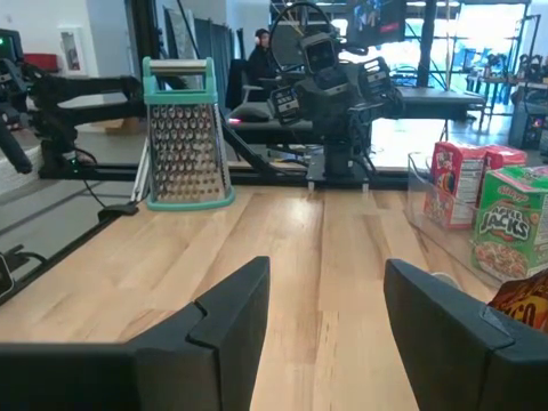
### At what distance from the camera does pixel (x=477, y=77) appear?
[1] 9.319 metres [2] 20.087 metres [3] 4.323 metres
[3] 4.323 metres

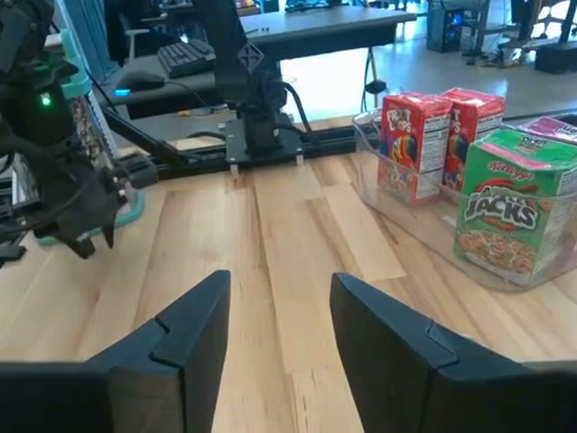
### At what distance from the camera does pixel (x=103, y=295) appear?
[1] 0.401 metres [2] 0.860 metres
[1] 0.401 metres

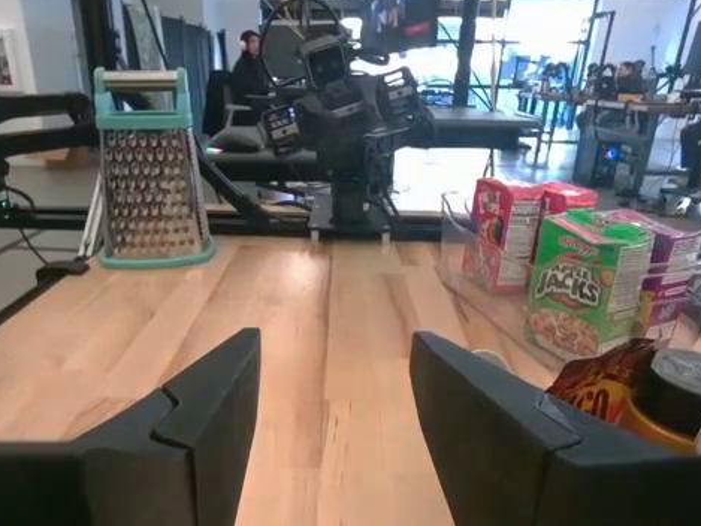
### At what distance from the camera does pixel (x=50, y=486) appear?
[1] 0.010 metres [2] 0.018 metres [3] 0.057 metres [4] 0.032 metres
[4] 0.032 metres

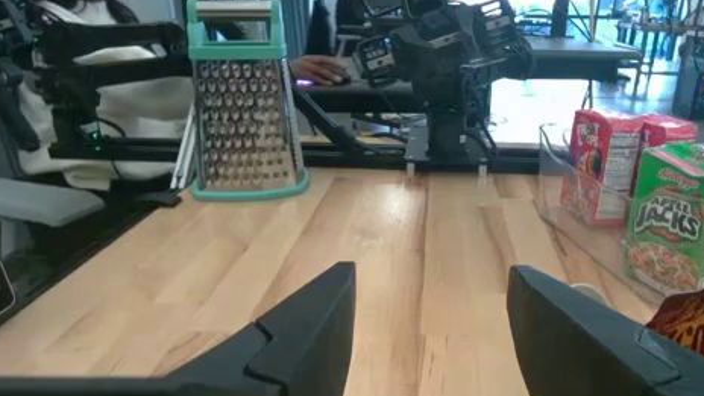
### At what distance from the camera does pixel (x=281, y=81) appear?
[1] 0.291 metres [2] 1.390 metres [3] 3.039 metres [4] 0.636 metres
[4] 0.636 metres

